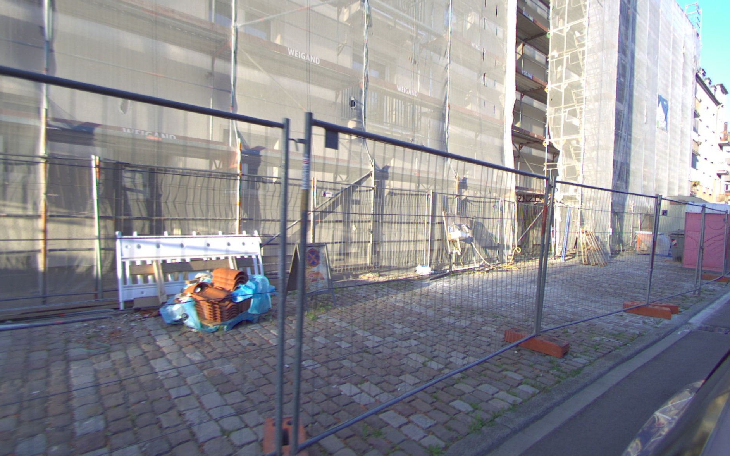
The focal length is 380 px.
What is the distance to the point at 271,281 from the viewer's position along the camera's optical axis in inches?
280

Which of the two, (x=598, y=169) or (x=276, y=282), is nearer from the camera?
(x=276, y=282)

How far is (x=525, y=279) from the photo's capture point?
9.26m

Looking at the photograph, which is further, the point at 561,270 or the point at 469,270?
the point at 561,270

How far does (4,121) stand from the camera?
490cm

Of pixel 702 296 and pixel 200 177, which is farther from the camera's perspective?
pixel 702 296

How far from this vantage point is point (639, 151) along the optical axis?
21.5 metres

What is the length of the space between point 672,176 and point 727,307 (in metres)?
24.0

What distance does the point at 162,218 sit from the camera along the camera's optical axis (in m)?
7.99

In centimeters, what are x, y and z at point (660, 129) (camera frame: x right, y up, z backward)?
(1833, 587, -2416)

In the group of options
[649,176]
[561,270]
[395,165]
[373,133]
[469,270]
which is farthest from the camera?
[649,176]

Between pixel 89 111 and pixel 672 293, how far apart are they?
12204 millimetres

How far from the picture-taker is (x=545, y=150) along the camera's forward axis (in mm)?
17475

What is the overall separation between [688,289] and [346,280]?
26.7ft

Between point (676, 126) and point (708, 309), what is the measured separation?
25577 millimetres

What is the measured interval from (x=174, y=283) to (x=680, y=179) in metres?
33.4

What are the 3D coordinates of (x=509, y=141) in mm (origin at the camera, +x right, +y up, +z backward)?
(4743, 2722, -12667)

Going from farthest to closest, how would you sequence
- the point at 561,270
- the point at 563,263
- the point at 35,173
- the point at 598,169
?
1. the point at 598,169
2. the point at 563,263
3. the point at 561,270
4. the point at 35,173

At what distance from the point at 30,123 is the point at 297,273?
157 inches

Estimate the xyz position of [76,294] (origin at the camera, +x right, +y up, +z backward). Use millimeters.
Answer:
(-4125, -914, -5439)

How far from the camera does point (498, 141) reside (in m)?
14.9

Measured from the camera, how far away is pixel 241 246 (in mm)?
6462

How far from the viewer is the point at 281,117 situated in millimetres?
2111
